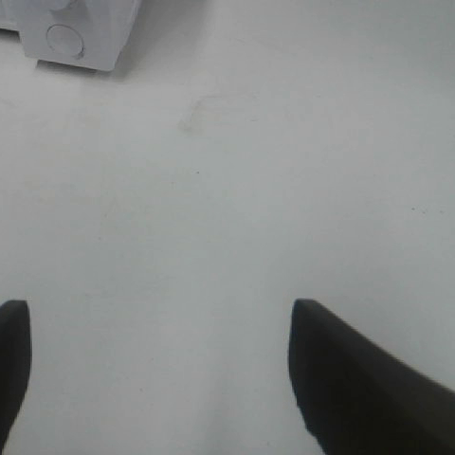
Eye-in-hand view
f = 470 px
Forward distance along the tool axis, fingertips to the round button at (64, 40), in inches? 14.9 inches
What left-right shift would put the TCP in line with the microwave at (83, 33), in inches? 2.5 inches left
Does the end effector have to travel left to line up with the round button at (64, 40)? yes
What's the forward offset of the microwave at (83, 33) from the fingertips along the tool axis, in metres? 0.368 metres
